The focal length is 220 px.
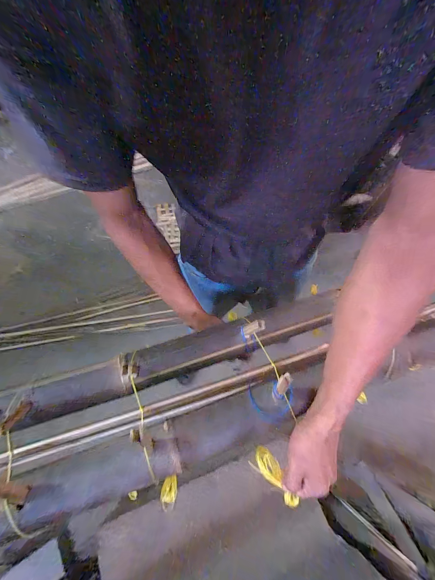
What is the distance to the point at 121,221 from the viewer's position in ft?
1.09

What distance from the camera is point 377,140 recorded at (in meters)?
0.22

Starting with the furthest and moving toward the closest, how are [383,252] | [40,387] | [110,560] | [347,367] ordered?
[110,560]
[40,387]
[347,367]
[383,252]

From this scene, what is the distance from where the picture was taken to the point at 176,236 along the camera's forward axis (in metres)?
0.41

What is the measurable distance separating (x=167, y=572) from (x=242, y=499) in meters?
0.31

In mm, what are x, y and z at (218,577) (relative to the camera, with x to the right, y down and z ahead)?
(3, 890, 693)

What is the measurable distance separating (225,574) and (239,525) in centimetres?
11.6

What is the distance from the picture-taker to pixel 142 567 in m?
0.72

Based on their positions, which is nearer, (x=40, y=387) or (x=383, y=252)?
(x=383, y=252)

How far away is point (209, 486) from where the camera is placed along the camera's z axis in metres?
0.87

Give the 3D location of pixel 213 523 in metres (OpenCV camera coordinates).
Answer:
(-0.013, 0.827, 0.789)

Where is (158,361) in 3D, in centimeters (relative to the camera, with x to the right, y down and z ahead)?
(-9.3, 11.3, 35.4)

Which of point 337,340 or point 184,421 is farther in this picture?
point 184,421

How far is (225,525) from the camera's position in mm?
781

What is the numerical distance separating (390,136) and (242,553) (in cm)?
111.5

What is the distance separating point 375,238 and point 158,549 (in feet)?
3.67

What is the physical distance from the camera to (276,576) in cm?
65.9

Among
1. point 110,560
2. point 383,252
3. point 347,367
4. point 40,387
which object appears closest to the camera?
point 383,252

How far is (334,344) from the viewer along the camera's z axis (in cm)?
27.7

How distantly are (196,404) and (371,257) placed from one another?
11.45 inches

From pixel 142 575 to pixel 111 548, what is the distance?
123 millimetres

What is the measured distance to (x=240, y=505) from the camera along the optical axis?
2.656 ft

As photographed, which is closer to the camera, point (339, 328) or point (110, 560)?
point (339, 328)
